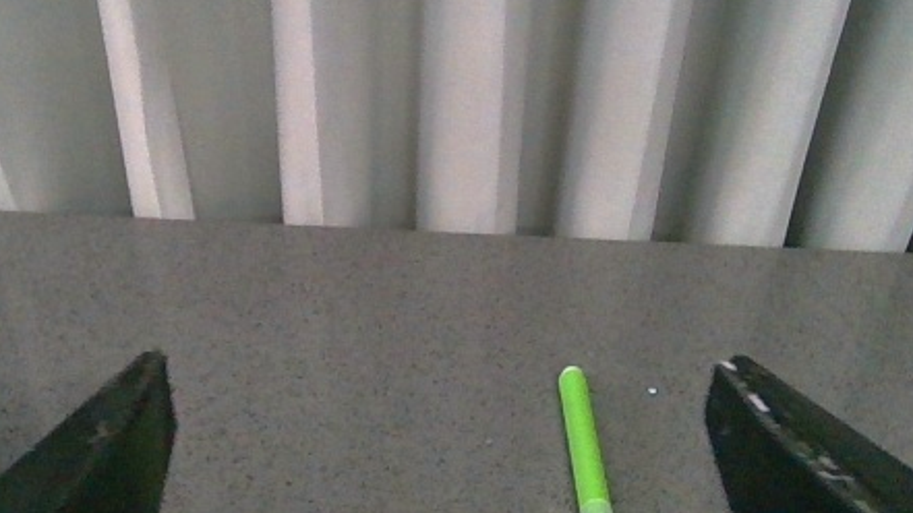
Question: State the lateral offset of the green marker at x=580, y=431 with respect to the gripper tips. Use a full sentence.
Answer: The horizontal offset in the image from the tool tip to the green marker at x=580, y=431 is 10.9 centimeters right.

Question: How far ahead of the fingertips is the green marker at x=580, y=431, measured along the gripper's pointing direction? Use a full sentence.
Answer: Projected onto the approach axis, the distance from the fingertips to the green marker at x=580, y=431 comes to 24.1 centimeters.

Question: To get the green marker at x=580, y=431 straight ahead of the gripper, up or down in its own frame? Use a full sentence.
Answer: For pointing at the green marker at x=580, y=431, the required vertical shift in the gripper's frame is down.

